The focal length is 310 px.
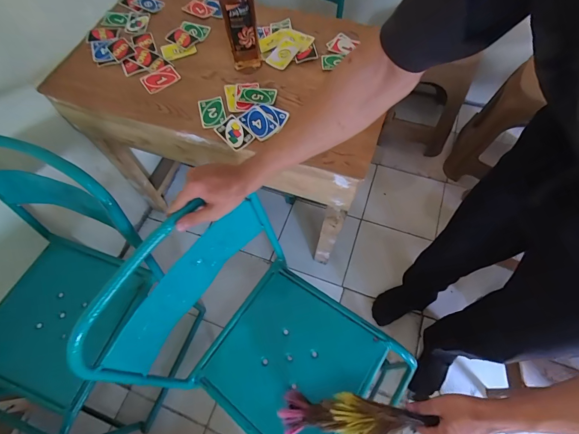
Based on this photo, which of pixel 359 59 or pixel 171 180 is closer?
pixel 359 59

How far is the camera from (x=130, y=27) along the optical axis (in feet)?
2.621

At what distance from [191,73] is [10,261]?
68.5 centimetres

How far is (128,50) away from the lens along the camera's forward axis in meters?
0.760

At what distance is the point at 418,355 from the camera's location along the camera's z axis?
1.060 m

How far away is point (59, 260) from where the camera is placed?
0.799m

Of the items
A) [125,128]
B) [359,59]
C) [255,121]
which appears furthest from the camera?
[125,128]

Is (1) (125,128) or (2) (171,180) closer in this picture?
(1) (125,128)

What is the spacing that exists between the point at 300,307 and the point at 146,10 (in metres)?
0.890

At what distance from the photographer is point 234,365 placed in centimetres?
70.7

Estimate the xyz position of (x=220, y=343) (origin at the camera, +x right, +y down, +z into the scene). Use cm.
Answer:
(-16.3, 29.7, 72.6)

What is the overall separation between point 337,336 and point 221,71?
0.691 metres

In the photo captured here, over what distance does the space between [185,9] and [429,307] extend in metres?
1.208

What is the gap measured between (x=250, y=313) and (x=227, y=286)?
0.447m

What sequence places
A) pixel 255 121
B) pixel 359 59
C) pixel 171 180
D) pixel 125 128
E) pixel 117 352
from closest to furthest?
1. pixel 359 59
2. pixel 117 352
3. pixel 255 121
4. pixel 125 128
5. pixel 171 180

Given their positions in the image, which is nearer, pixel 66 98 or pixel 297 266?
pixel 66 98

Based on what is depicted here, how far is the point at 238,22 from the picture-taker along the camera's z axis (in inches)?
24.40

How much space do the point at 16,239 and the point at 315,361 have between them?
0.826 m

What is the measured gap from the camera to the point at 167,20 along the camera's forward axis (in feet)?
2.651

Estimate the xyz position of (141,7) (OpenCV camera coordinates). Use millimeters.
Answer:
(-405, -572, 823)

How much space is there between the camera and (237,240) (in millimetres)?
642

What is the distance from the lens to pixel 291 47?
74.7 centimetres

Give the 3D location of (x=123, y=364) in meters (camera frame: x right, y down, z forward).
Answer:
(-0.271, 0.242, 0.503)
